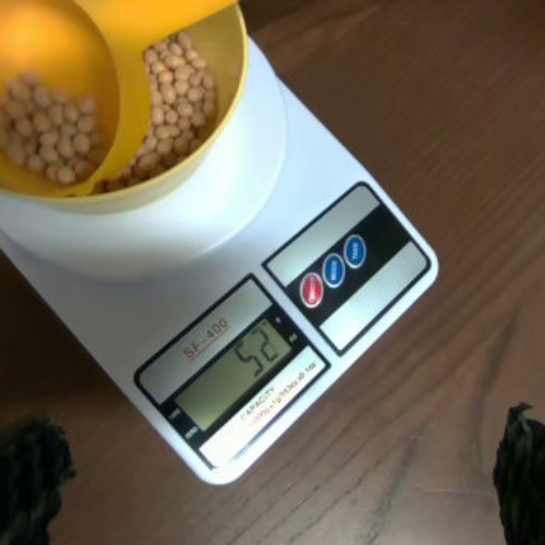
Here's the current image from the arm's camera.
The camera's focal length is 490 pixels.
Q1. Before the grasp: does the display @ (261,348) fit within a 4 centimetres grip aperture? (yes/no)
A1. yes

